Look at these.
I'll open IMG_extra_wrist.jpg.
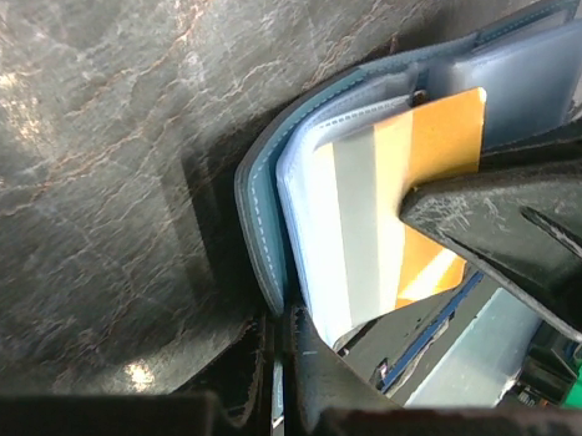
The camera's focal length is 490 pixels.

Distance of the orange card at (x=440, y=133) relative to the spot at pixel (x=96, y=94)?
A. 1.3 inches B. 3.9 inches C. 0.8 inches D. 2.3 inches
B.
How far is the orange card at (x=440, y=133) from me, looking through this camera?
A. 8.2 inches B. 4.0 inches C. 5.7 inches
C.
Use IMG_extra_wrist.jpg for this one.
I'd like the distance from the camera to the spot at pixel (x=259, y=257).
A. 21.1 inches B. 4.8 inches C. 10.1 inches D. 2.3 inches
B.
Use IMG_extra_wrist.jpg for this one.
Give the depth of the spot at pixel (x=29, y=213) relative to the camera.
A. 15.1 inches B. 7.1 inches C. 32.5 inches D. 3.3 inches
D.
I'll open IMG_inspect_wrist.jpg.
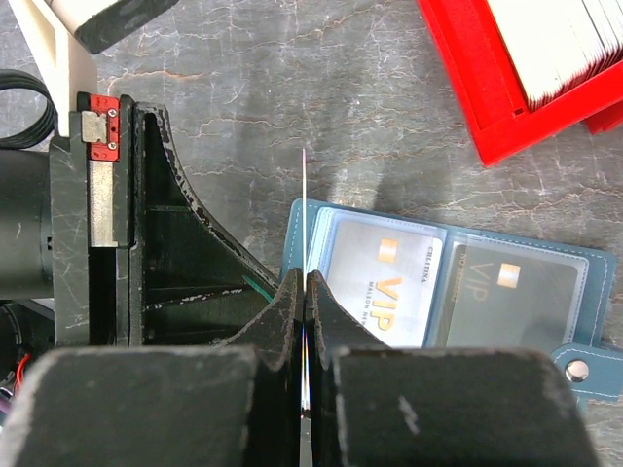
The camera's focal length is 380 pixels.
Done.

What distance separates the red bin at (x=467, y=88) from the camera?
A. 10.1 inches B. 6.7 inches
B.
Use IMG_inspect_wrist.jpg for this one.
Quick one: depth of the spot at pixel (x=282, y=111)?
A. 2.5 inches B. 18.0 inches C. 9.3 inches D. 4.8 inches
C.
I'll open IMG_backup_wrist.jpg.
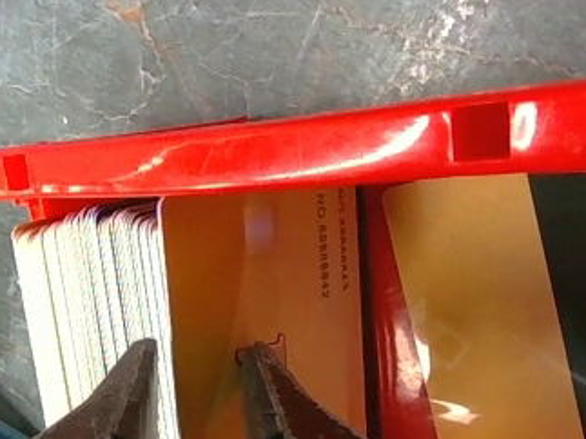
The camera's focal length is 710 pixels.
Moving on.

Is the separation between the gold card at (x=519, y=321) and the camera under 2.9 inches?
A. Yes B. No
B.
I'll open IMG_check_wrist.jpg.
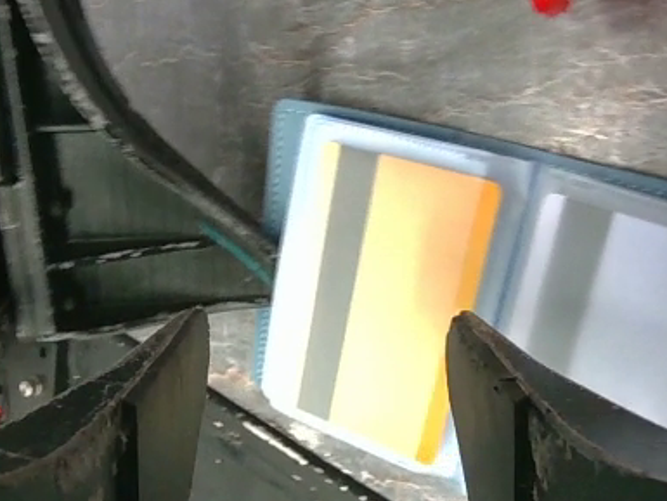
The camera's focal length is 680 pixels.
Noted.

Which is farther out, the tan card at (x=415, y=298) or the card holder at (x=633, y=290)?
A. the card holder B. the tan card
B.
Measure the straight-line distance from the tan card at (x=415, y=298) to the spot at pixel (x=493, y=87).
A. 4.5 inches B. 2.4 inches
B.
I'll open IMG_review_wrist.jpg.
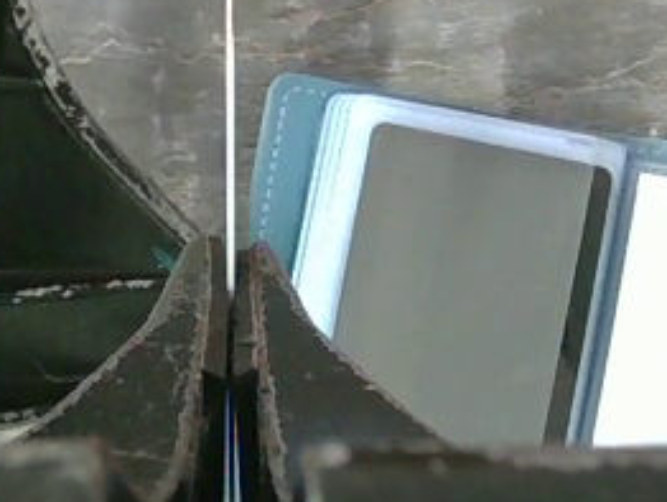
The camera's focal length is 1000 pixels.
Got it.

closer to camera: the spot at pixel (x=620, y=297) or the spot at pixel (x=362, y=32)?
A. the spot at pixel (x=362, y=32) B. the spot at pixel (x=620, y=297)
B.
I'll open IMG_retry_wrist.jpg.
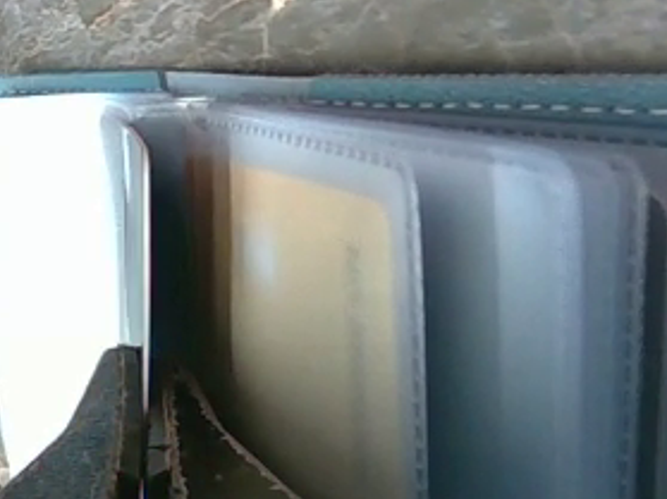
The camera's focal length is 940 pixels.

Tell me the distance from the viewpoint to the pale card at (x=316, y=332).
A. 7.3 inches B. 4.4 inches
B.
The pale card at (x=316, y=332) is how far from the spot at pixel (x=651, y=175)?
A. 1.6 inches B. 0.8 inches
A.
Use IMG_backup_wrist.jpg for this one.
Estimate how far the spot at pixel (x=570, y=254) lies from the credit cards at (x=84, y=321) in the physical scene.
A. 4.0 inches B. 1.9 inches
A.
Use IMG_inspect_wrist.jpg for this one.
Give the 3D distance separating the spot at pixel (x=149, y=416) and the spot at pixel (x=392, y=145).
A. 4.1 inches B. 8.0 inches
B.
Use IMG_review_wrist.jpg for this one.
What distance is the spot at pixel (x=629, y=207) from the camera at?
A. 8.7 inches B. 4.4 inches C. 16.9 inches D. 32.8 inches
A.
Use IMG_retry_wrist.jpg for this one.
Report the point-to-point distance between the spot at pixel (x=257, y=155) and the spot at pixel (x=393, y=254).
1.1 inches
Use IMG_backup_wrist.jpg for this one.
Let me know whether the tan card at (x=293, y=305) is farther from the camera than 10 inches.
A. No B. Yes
A.
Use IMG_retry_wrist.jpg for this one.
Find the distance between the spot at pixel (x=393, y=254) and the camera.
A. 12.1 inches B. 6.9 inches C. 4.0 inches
C.
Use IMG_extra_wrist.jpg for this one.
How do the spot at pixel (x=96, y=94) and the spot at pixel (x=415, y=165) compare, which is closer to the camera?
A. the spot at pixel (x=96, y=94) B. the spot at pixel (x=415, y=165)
A.
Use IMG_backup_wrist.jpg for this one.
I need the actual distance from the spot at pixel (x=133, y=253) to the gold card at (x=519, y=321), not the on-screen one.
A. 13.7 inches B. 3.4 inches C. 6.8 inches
B.
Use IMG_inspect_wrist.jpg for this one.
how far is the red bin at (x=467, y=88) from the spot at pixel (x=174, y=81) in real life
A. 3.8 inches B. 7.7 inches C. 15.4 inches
B.
